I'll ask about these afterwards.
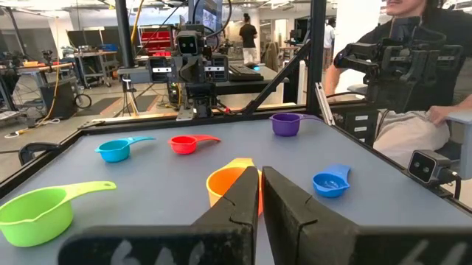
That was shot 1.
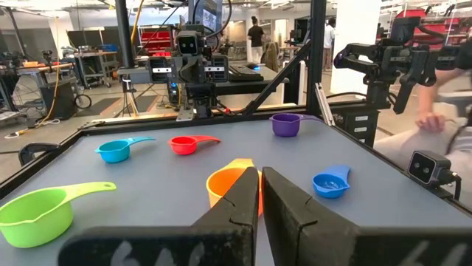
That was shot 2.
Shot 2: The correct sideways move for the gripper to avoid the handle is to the right.
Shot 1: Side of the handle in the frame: left.
